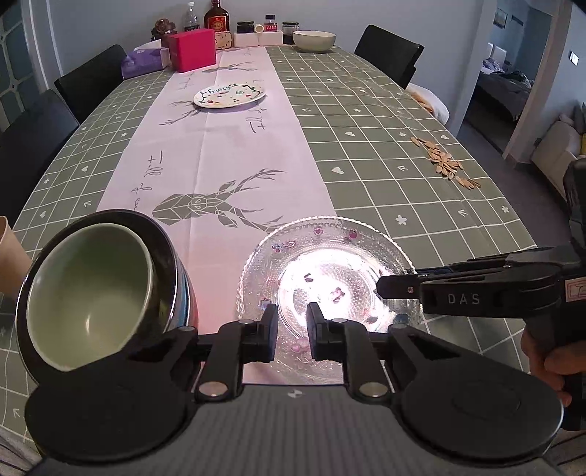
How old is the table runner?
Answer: Can't tell from the photo.
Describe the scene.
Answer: A long table with a green tile-patterned cloth and a pale pink runner holds plates, bowls, bottles and boxes. A black gripper reaches in from the bottom, and a hand holds another black device at the right. Dark chairs stand around the table, and a doorway opens onto another room.
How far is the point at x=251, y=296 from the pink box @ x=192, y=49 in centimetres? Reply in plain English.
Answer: Somewhere around 74.2 centimeters.
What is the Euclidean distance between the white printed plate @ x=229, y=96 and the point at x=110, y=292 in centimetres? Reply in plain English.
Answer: About 44.8 centimeters.
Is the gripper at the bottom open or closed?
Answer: The gripper is open, with a gap between its black fingers.
